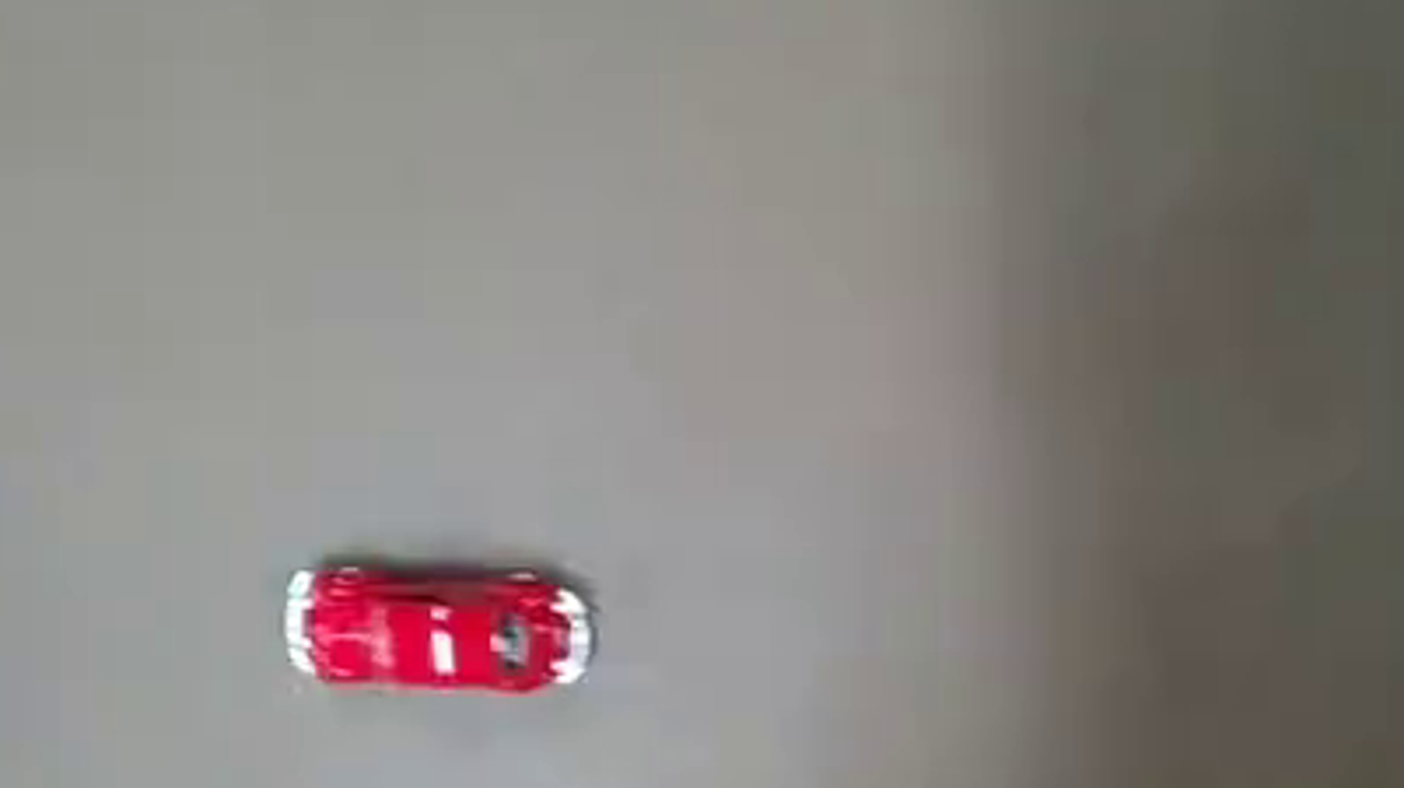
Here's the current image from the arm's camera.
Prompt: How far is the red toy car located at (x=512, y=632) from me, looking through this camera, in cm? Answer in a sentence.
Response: From the viewpoint of this photo, the red toy car located at (x=512, y=632) is 53.5 cm away.

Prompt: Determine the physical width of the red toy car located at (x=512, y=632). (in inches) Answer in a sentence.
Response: In reality, the red toy car located at (x=512, y=632) is 1.7 in wide.

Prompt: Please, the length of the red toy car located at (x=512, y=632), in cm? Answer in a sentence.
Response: End to end, the red toy car located at (x=512, y=632) spans about 12.3 cm.

